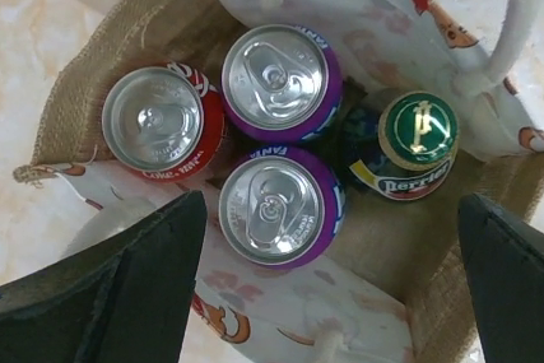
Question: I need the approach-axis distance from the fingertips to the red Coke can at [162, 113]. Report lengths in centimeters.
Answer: 9.2 centimeters

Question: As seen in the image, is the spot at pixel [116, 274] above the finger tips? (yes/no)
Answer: no

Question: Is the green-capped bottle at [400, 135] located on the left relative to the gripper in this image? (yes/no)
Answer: no

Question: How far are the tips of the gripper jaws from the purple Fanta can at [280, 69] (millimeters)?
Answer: 120 millimeters

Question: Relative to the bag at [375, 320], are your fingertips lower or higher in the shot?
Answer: higher

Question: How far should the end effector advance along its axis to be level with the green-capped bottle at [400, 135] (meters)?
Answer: 0.033 meters

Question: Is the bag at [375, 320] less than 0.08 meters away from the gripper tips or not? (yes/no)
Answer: no

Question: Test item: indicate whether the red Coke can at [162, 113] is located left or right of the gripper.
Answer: left

